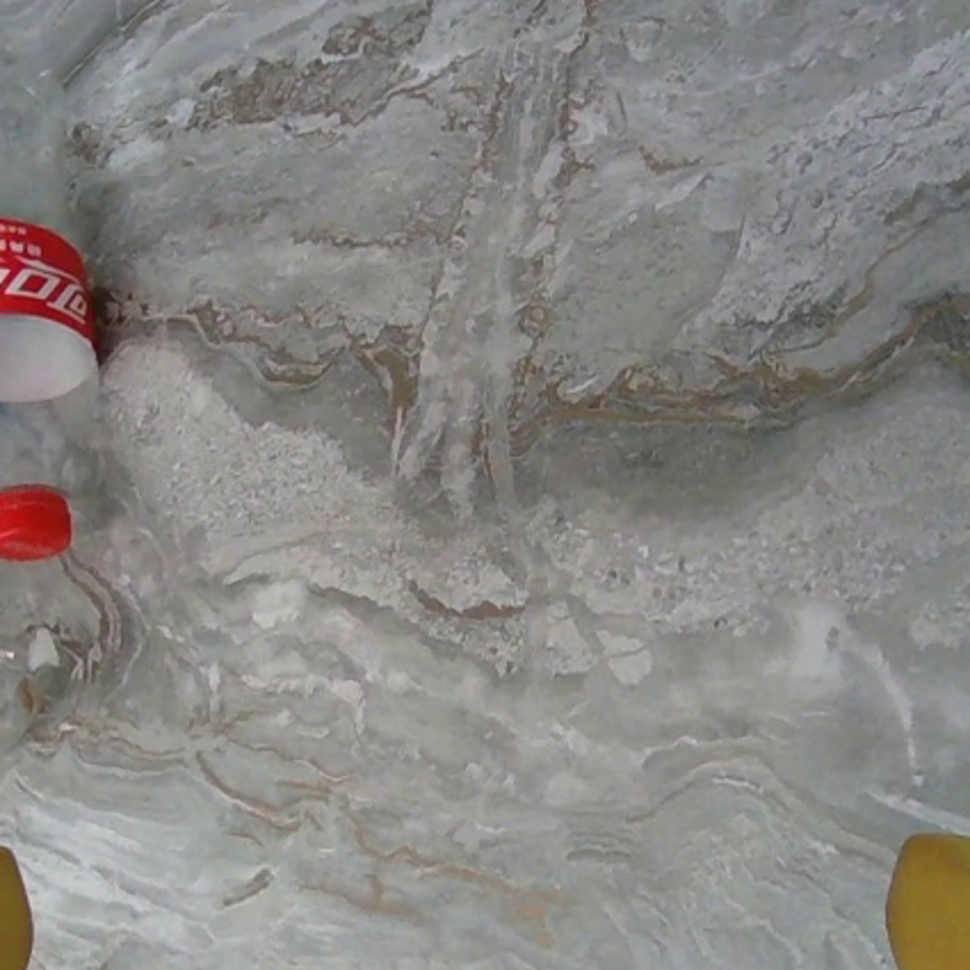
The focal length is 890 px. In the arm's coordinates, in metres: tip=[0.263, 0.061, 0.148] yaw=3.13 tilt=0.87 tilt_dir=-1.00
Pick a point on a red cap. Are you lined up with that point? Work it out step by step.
Red cap: at (28, 514)
Spot straight below the gripper: (783, 822)
Gap right in the image ≈ -0.243 m
Gap up in the image ≈ 0.107 m
Image right, in the arm's axes = (cos(yaw), sin(yaw)) = (cos(3.13), sin(3.13)) = (-1.000, 0.012)
Image up, in the arm's axes = (-sin(yaw), cos(yaw)) = (-0.012, -1.000)
Move = gap right · image right + gap up · image up = -0.243 · (-1.000, 0.012) + 0.107 · (-0.012, -1.000) = (0.242, -0.110) m
New position = tip + move = (0.263, 0.061) + (0.242, -0.110) = (0.505, -0.049) m
Distance to move = √(0.242² + (-0.110)²) = 0.266 m
Lined up (within 0.02 m)? 0.266 ≥ 0.02, so no
